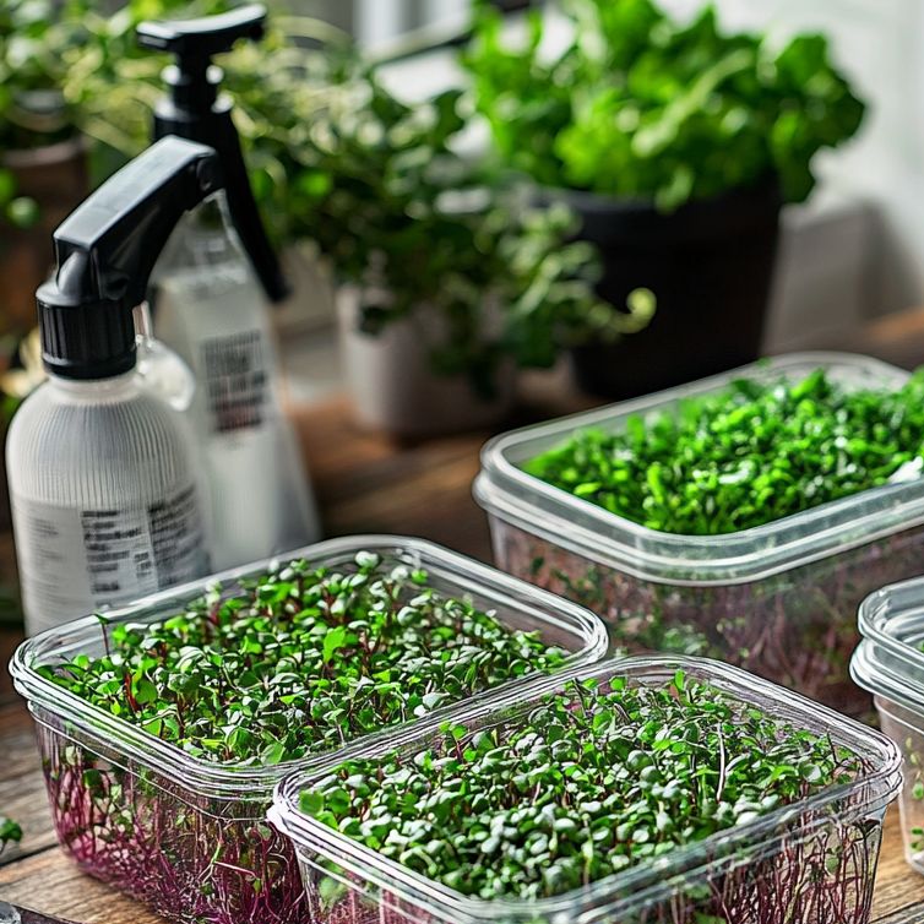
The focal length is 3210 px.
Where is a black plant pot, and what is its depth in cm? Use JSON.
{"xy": [684, 286], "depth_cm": 148.8}
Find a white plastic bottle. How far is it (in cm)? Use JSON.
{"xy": [106, 407], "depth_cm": 114.4}
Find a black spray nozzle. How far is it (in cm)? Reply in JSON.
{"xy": [115, 259], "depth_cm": 111.5}
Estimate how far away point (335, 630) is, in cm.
107.2
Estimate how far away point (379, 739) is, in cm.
103.2
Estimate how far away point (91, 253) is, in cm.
110.3
